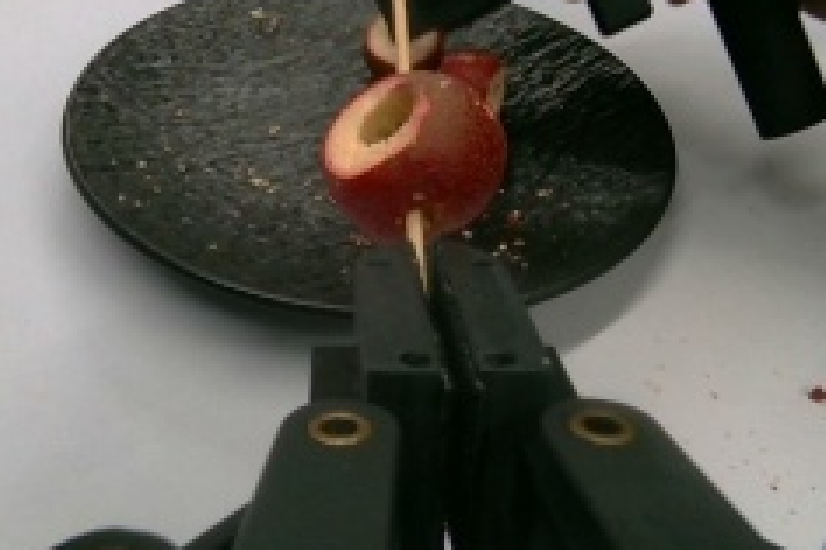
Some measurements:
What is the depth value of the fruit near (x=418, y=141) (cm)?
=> I'd estimate 14.2 cm.
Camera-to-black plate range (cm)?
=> Around 28.2 cm.
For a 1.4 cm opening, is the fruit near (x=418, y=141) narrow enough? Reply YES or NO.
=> NO
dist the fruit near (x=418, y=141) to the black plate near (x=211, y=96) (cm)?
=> Around 15.9 cm, point to point.
